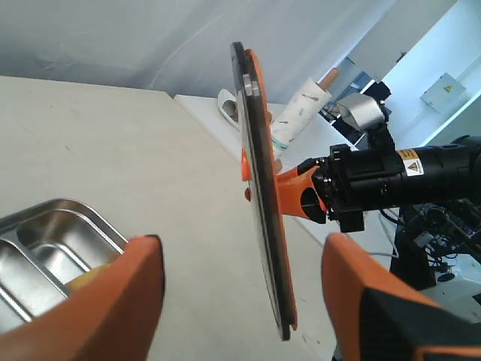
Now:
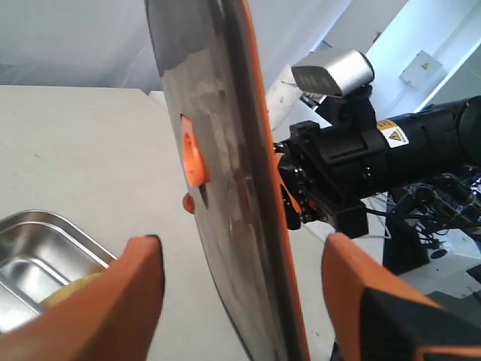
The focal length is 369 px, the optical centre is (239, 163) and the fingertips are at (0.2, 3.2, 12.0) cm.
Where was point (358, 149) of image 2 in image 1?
[376, 170]
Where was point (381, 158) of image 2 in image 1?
[397, 181]
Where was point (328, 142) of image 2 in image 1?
[353, 162]
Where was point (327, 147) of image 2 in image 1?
[352, 165]
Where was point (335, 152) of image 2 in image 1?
[357, 170]
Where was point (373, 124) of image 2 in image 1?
[391, 152]
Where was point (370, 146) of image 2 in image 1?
[387, 168]
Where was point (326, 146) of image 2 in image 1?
[351, 164]
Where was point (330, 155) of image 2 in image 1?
[352, 172]
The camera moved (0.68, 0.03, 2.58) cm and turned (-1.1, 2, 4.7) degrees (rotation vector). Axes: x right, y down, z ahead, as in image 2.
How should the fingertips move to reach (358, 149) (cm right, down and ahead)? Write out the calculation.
Same point in image 1: (376, 170)
Lens distortion: small
Without the rotation = (376, 170) rotated by (1.1, -2, -4.7) degrees = (361, 152)
Parallax in x = 361 - 358 = 3 px, too small to triangulate
Depth by eye ≈ 31.7 cm
Right of the camera = (x - centre x) × depth / focal length = (358 - 239) × 31.7 / 369 = 10.2 cm
Down from the camera = (y - centre y) × depth / focal length = (149 - 163) × 31.7 / 369 = -1.2 cm
From the fingertips = (right, down, depth) - fingertips = (10.2, -1.2, 31.7) - (0.2, 3.2, 12.0) = (10.0, -4.4, 19.7) cm
Is that point where the fingertips would close? no
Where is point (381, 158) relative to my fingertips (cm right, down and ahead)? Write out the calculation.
Same point in image 1: (397, 181)
Lens distortion: small
Without the rotation = (397, 181) rotated by (1.1, -2, -4.7) degrees = (383, 161)
Parallax in y = 161 - 158 = 3 px, too small to triangulate
Depth by eye ≈ 31.6 cm
Right of the camera = (x - centre x) × depth / focal length = (381 - 239) × 31.6 / 369 = 12.2 cm
Down from the camera = (y - centre y) × depth / focal length = (158 - 163) × 31.6 / 369 = -0.4 cm
From the fingertips = (right, down, depth) - fingertips = (12.2, -0.4, 31.6) - (0.2, 3.2, 12.0) = (12.0, -3.6, 19.6) cm
Is that point where the fingertips would close? no
